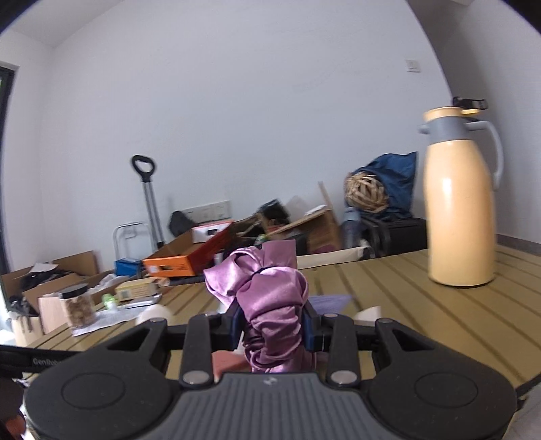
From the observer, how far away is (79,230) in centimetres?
135.4

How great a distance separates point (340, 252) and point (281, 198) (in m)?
0.58

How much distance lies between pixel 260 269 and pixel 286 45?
4.822 ft

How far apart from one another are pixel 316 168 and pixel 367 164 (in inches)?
9.74

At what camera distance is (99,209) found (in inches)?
52.04

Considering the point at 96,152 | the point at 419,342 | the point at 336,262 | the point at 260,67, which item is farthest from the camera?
the point at 96,152

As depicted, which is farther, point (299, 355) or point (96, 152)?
point (96, 152)

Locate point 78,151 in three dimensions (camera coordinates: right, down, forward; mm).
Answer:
(-1347, -643, 1278)

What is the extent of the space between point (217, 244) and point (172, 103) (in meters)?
0.93

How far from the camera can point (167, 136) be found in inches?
48.35

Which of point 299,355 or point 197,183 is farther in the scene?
point 197,183

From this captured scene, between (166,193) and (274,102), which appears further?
(166,193)

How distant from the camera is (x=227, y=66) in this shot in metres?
1.14

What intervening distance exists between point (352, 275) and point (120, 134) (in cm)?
151.1

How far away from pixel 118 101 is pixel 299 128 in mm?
1185

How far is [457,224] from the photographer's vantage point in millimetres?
332

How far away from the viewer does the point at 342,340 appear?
77 millimetres

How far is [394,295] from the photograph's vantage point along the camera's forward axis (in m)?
0.39

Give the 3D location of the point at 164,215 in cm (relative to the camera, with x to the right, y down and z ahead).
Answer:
(-59.4, -15.7, 128.8)

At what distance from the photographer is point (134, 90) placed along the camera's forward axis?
3.908 ft

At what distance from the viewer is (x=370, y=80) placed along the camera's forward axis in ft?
3.54

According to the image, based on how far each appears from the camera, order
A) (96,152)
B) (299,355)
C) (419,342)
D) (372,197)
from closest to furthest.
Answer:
1. (419,342)
2. (299,355)
3. (372,197)
4. (96,152)

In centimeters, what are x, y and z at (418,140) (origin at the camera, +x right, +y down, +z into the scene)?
(77.8, -54.9, 109.3)
